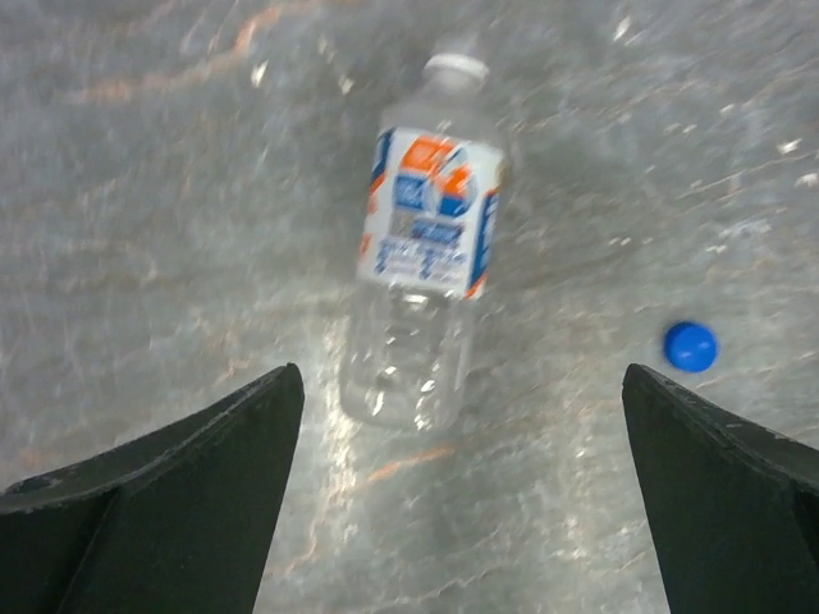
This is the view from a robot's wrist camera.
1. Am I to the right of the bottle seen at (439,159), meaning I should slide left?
Yes.
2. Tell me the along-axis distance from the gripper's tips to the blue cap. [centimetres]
About 11.2 centimeters.
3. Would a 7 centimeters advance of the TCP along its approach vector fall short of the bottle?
Yes.
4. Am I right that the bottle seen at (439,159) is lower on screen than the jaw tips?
No.
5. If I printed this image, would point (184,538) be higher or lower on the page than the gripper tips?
Lower.
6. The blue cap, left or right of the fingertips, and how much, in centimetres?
Right: 13.2 centimeters.
